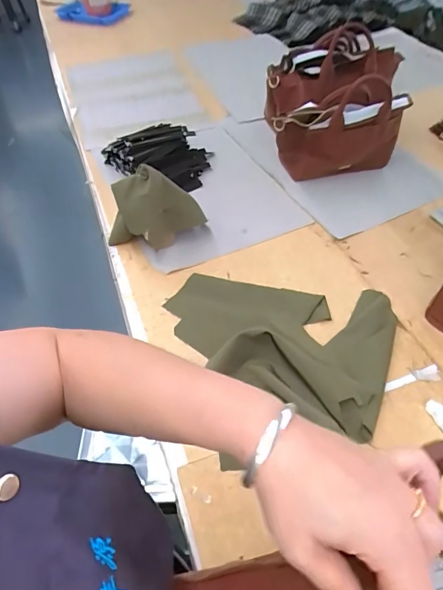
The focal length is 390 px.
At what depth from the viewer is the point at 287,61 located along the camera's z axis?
2.855ft

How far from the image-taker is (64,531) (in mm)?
207

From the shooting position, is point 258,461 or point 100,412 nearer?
point 258,461

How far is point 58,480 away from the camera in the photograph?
0.21m

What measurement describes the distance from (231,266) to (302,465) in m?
0.59

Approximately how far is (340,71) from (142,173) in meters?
0.53

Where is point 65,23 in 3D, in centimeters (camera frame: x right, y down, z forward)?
(-60.4, -105.0, 150.1)

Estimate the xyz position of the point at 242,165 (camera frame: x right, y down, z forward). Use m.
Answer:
(0.054, -0.330, 0.997)

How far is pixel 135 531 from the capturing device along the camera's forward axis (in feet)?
0.79

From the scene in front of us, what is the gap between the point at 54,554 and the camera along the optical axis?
19.5 centimetres

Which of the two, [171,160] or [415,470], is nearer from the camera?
[415,470]

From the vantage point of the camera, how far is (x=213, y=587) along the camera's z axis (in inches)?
11.43

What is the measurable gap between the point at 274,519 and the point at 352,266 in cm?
62.9

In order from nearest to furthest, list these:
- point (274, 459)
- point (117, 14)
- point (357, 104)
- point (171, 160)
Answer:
point (274, 459) < point (357, 104) < point (171, 160) < point (117, 14)

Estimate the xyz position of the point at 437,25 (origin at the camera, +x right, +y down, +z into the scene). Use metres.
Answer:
(1.158, -1.451, 2.115)

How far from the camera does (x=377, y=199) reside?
1.04 meters

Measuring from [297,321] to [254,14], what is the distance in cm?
132.2

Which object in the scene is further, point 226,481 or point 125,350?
point 226,481

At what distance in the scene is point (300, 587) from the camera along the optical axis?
0.26 metres

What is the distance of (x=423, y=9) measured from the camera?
2216 millimetres

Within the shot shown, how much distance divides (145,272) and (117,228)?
0.10 meters

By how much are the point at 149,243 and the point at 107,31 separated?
3.870 ft

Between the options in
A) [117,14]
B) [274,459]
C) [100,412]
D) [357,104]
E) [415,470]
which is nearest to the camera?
[274,459]
